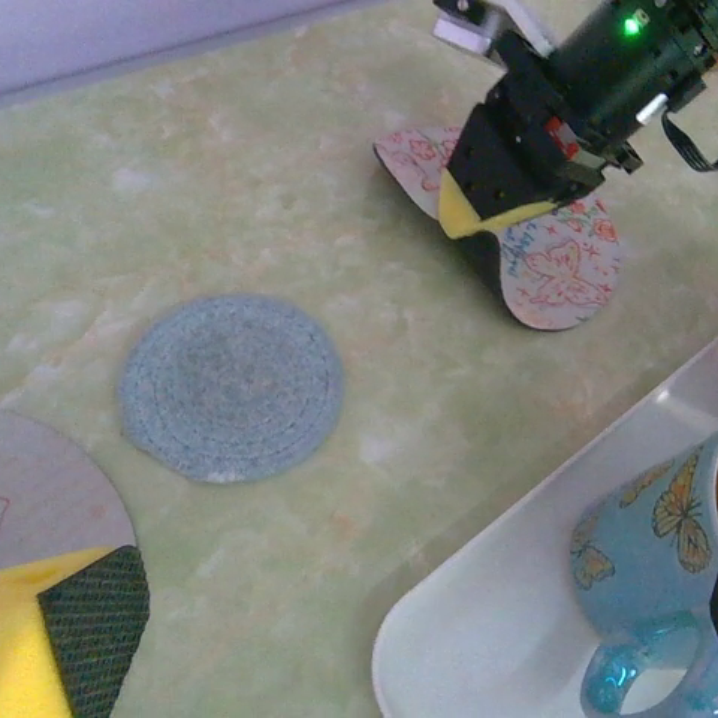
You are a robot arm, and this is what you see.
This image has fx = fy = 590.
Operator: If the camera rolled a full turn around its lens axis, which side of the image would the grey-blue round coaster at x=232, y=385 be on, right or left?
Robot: left
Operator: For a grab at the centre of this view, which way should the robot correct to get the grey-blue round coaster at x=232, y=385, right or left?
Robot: left
